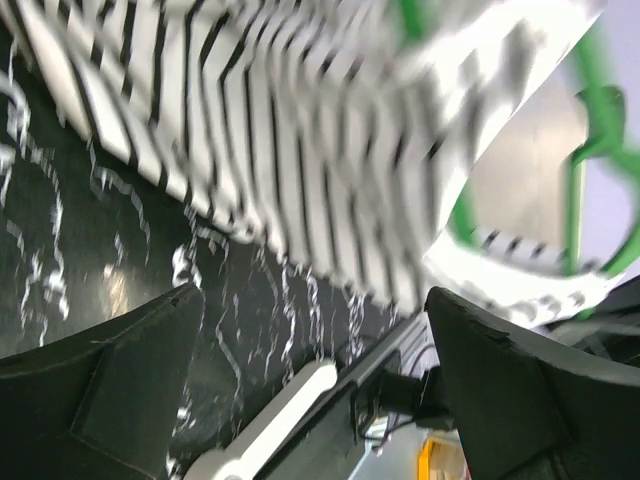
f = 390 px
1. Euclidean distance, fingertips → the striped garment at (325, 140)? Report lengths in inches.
My estimate: 3.3 in.
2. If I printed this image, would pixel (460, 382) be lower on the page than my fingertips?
Yes.
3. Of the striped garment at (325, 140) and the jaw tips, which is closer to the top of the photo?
The striped garment at (325, 140) is nearer the top of the photo than the jaw tips.
